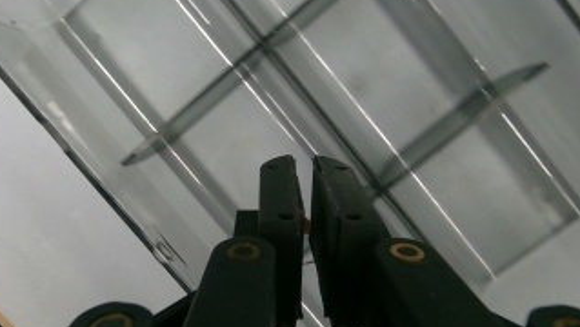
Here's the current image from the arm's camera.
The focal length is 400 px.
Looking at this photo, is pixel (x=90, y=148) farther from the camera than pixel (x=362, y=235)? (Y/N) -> Y
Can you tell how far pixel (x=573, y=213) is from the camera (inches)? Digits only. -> 5.9
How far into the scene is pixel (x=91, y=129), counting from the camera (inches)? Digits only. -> 5.7
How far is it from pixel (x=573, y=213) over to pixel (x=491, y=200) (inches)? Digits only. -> 1.2
